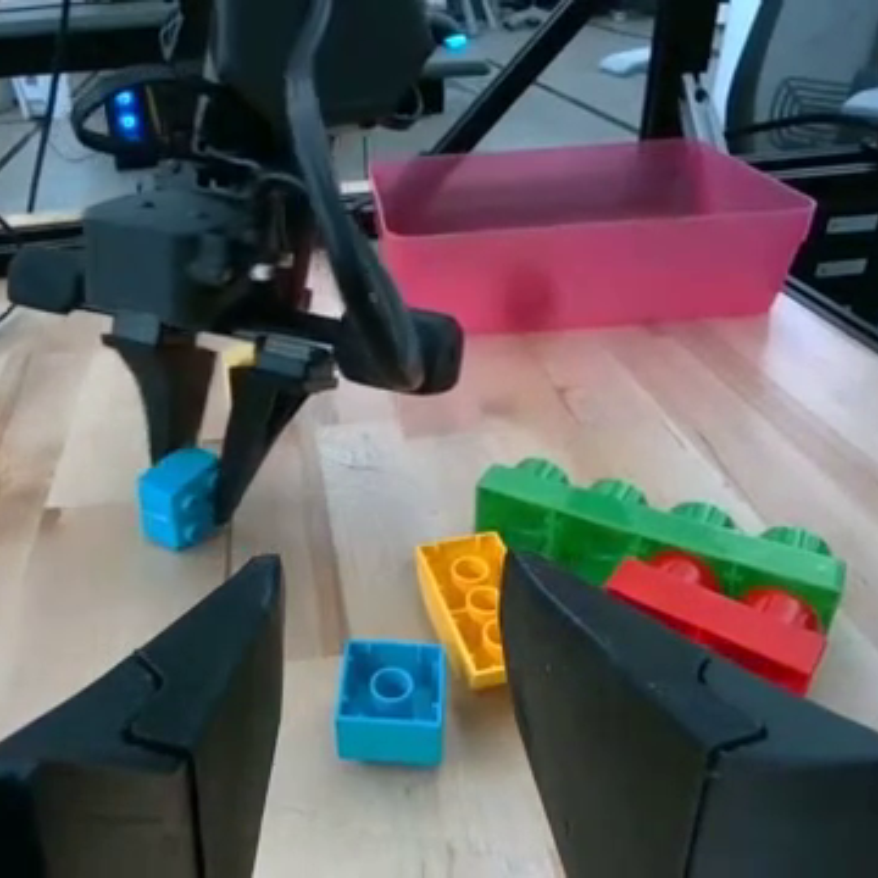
Prompt: In the camera's view, would moving the gripper a little to the left bring it sideways nearer to the red brick located at (718, 618)?
Response: no

Prompt: If the orange studded brick located at (467, 598) were pulled directly toward the red brick located at (718, 618), would it move to the left or right in the image?
Response: right

Prompt: To stop the orange studded brick located at (467, 598) from being pushed sideways into the long green brick located at (659, 528), which side of the orange studded brick located at (467, 598) should a stopper go on, right or left, as the camera sees it?
Response: right

